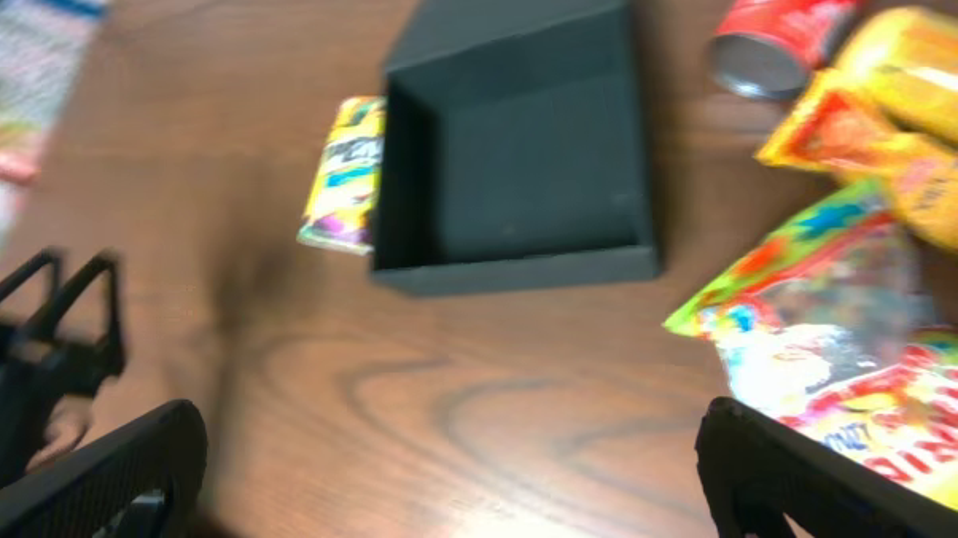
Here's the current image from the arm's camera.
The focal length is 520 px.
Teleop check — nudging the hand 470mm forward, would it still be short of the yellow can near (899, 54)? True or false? false
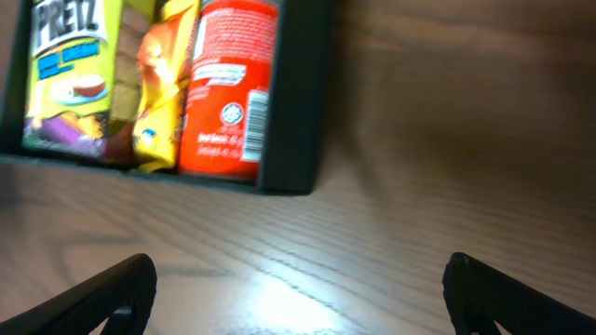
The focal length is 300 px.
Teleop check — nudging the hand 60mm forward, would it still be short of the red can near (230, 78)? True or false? true
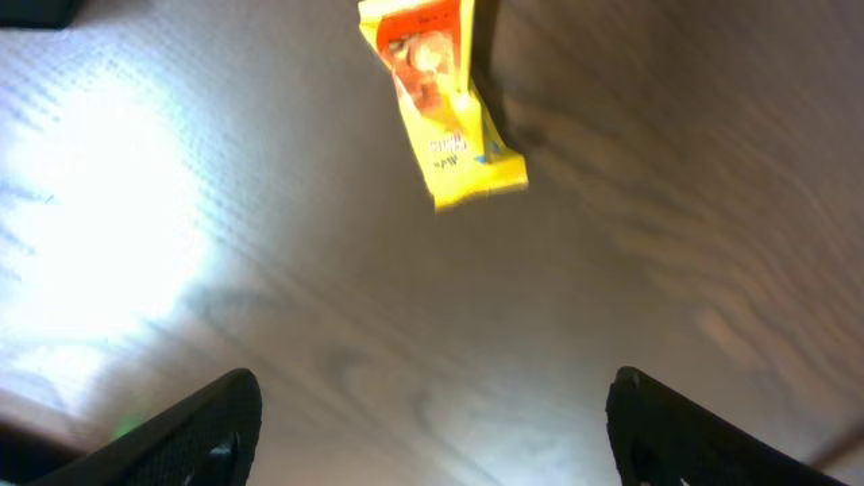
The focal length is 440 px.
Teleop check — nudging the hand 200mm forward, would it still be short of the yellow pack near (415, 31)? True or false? false
